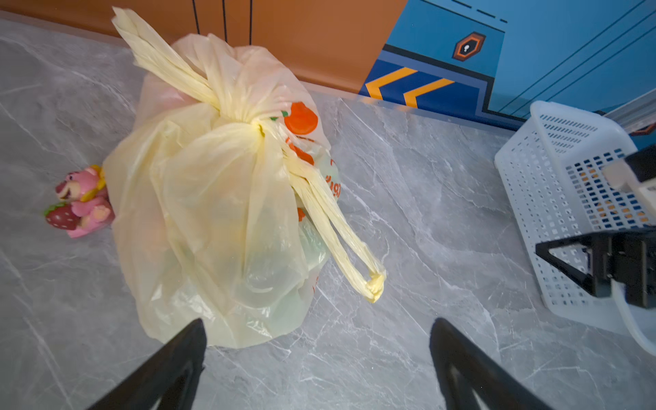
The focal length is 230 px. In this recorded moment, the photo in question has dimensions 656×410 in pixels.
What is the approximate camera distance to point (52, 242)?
224 millimetres

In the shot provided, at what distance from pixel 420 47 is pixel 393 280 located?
0.342m

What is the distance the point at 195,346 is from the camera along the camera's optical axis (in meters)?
0.082

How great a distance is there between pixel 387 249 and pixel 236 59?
28.3 cm

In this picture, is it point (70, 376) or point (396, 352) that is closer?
point (70, 376)

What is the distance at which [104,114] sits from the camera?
0.912 feet

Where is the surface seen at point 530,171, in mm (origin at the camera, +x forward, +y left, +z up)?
(384, -352, 45)

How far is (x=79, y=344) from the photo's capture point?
20.5cm

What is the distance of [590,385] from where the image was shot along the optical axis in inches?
13.72

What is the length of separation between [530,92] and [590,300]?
0.365 metres

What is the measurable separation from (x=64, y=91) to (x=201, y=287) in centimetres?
30.0

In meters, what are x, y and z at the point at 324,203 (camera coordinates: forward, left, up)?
(0.214, -0.004, -0.002)

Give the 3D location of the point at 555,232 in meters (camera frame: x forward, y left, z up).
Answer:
(0.349, -0.357, -0.046)

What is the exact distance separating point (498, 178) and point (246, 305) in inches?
19.89

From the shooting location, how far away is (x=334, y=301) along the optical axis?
0.924 ft

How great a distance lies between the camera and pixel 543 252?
30.3 cm

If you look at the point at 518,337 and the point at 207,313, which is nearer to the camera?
the point at 207,313

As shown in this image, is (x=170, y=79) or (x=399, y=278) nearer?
(x=170, y=79)

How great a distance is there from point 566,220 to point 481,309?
0.171m

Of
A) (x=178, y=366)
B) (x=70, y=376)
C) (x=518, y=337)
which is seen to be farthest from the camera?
(x=518, y=337)

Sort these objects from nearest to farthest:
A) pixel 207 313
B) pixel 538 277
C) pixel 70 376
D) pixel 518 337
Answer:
pixel 207 313
pixel 70 376
pixel 518 337
pixel 538 277

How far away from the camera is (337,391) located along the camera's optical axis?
25.0 centimetres

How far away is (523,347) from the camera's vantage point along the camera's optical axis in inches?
13.26
